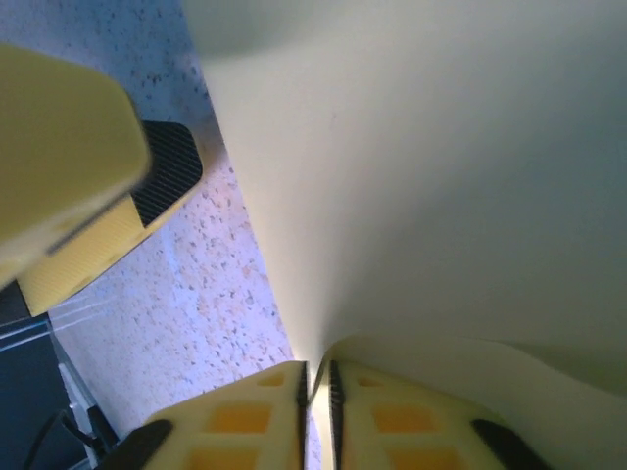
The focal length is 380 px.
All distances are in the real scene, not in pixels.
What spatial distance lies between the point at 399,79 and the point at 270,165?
0.128 ft

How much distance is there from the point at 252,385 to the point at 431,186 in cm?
5.1

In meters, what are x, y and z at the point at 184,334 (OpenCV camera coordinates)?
(-0.056, 0.041, 0.165)

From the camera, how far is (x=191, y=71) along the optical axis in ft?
0.345

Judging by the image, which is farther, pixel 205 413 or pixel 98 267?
pixel 98 267

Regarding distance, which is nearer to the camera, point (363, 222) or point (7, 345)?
point (363, 222)

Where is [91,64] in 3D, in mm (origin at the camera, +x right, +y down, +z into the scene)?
(-92, -72, 157)

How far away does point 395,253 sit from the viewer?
0.072 metres

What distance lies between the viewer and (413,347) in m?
0.075

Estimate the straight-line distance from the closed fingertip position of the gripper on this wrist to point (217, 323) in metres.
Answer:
0.057

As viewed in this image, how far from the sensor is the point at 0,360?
0.535 meters

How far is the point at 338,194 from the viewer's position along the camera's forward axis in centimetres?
7.9

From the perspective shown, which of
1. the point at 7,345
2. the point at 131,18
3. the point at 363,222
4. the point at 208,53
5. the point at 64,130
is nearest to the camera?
the point at 64,130

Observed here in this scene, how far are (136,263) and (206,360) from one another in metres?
0.064

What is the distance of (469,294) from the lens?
0.208 feet

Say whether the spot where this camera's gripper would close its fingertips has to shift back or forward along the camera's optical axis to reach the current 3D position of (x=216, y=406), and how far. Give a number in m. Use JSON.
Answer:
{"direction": "back", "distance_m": 0.023}

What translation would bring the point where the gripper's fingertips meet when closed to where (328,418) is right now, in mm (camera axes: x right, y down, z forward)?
(2, 12, 7)

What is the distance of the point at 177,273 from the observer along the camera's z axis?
0.151 metres

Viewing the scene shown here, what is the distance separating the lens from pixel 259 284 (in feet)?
0.360

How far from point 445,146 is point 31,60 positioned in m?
0.057

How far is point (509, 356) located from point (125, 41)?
14.6 centimetres

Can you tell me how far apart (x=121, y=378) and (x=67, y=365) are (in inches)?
12.64

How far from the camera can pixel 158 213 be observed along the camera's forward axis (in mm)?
99

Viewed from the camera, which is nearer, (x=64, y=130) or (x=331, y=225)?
(x=64, y=130)

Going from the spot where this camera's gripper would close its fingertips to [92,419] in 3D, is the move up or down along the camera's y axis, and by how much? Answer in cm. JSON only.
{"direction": "down", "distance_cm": 16.1}

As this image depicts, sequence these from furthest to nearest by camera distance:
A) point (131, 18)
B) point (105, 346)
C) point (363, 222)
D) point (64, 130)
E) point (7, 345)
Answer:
1. point (7, 345)
2. point (105, 346)
3. point (131, 18)
4. point (363, 222)
5. point (64, 130)

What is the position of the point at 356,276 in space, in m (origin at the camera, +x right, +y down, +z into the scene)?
(0.009, 0.008, 0.081)
